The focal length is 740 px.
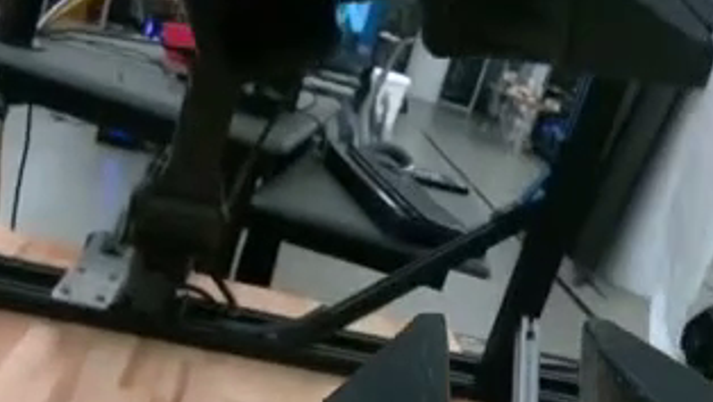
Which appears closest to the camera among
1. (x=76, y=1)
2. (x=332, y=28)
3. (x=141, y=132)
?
(x=332, y=28)

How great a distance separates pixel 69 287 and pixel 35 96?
438mm

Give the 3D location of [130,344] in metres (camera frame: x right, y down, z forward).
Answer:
(-0.204, 0.132, 0.705)

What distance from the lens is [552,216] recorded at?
725mm

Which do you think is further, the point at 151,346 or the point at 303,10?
the point at 151,346

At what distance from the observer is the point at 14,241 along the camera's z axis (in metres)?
0.818

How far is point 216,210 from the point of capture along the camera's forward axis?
0.695 metres

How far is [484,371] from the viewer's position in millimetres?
775

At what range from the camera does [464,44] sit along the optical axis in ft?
0.632

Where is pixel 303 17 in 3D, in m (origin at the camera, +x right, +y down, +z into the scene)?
(-0.014, -0.049, 0.202)

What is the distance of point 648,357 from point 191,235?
25.28 inches

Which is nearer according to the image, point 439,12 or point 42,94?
point 439,12

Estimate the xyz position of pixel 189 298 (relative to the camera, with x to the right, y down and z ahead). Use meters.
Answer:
(-0.162, 0.097, 0.754)

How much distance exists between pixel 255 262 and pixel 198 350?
14.05 inches

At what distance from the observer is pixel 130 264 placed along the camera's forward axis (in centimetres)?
74.2

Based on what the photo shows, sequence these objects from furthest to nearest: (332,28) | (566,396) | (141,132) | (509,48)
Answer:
1. (141,132)
2. (566,396)
3. (332,28)
4. (509,48)

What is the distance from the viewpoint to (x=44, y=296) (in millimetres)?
709

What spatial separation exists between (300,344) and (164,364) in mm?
130

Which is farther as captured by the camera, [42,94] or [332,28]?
[42,94]

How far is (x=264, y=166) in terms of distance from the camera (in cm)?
108.7

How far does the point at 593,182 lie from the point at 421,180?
65.4cm

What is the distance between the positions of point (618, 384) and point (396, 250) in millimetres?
949

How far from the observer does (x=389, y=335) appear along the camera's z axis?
86.0 centimetres
